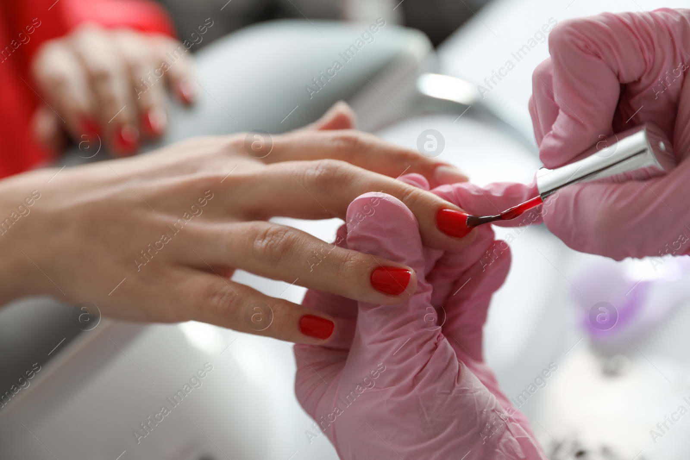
From the camera's viewpoint, the farther of the point at column 262, row 388 and the brush with red polish at column 600, row 163 is the point at column 262, row 388.
The camera depth at the point at column 121, row 365 is 9.8 in.
Along the camera's viewing axis, the point at column 322, row 358 is 8.7 in out.
Looking through the camera, the point at column 561, row 385 is about 9.1 in away.
